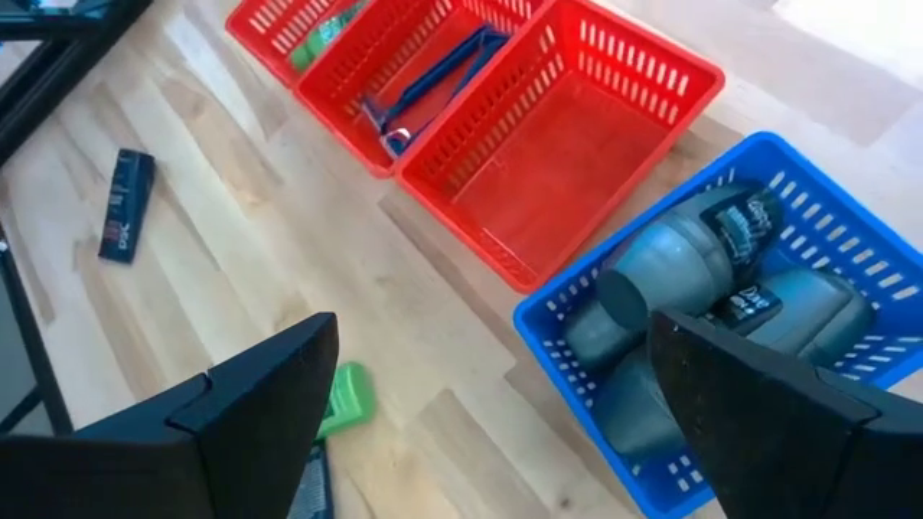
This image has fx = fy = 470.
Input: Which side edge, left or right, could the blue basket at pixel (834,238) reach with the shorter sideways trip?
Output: right
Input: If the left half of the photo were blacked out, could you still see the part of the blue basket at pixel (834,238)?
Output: yes
